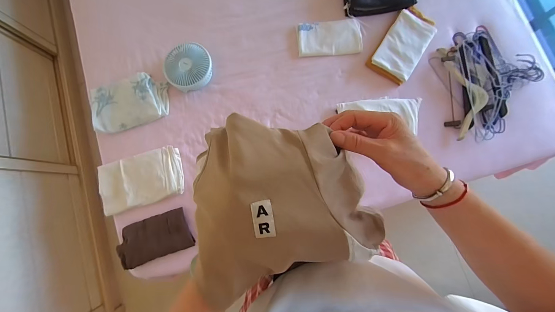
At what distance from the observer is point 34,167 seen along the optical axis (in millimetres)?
1061

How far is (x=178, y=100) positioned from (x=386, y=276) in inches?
35.74

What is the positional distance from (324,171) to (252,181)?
7.4 centimetres

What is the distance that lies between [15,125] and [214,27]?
1.023 m

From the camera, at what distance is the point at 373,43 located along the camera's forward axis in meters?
0.911

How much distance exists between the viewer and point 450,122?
2.880 ft

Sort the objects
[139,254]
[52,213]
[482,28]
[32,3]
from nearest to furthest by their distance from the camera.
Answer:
[139,254], [482,28], [52,213], [32,3]

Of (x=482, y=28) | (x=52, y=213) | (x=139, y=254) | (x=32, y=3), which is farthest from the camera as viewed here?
(x=32, y=3)

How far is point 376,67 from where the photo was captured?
884 mm

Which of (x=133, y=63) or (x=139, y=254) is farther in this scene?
(x=133, y=63)

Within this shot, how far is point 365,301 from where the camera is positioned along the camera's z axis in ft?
0.854

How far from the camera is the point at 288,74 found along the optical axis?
35.96 inches

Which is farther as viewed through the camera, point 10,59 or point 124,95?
point 10,59

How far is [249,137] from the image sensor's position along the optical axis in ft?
0.776

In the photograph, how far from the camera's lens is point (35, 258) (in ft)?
3.083

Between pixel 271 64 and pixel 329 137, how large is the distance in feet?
2.423

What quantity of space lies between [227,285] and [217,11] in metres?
1.078

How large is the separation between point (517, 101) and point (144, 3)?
151.1 centimetres

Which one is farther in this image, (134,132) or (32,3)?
(32,3)

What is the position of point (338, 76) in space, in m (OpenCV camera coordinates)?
(0.236, -0.307, 0.903)

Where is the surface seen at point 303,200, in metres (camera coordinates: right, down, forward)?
(0.026, 0.044, 0.230)

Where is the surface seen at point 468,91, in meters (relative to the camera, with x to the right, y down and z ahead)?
(0.696, -0.234, 0.848)

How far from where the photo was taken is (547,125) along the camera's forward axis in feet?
2.732
